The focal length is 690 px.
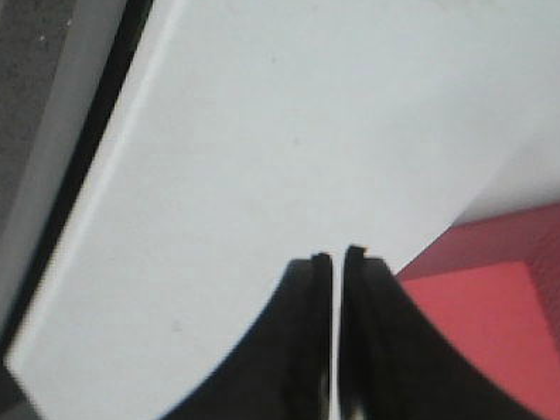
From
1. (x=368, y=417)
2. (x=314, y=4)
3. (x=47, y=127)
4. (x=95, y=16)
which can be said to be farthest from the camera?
(x=47, y=127)

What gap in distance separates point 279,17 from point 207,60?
6.0cm

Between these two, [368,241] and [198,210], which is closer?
[368,241]

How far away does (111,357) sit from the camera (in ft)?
1.847

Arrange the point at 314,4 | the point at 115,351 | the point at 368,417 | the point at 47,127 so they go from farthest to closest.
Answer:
the point at 115,351
the point at 47,127
the point at 314,4
the point at 368,417

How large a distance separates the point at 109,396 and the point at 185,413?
53.7cm

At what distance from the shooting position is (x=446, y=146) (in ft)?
0.981

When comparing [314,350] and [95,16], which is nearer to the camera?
[314,350]

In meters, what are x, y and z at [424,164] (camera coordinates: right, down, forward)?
(0.066, -0.020, 0.311)

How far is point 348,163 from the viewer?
340 millimetres

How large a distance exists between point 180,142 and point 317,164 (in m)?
0.105

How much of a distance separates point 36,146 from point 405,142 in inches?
8.28

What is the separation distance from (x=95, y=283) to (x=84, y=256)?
2.2 cm

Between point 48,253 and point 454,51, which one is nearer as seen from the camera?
point 454,51

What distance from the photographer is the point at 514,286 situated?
0.233 m

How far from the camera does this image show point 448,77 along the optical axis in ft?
0.939

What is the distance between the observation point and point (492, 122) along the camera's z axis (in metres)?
0.280

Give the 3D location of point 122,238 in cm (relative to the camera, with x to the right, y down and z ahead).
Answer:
(-10.9, 1.9, 49.9)

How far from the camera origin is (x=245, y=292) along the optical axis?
16.93 inches

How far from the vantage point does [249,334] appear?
95 mm

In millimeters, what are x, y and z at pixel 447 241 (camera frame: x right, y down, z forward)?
(71, 13, 294)

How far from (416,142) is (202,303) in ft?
0.687

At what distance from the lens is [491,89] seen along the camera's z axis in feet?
0.902
